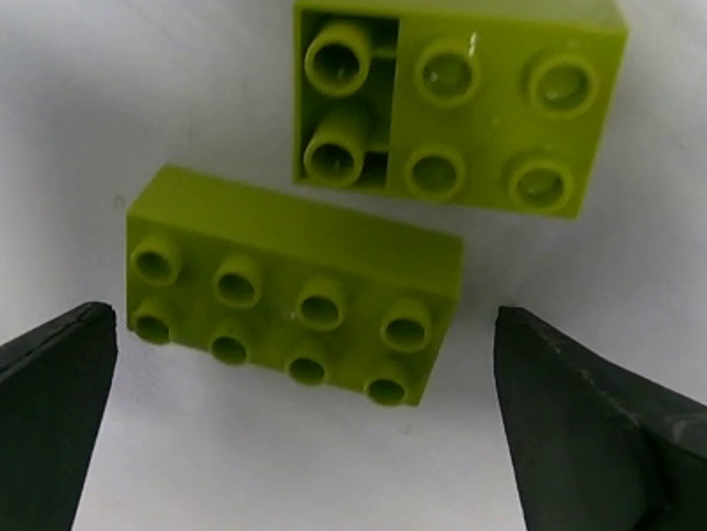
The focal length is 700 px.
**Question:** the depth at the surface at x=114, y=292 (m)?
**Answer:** Around 0.166 meters.

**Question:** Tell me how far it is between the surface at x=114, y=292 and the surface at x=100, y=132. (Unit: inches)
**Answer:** Around 1.7 inches.

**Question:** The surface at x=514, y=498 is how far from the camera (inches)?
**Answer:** Around 7.3 inches.

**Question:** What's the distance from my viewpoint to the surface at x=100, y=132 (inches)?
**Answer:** Around 5.5 inches.

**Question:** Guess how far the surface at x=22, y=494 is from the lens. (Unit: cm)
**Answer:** Around 10.7 centimeters.

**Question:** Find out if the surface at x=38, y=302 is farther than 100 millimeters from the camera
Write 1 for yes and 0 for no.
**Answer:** 1

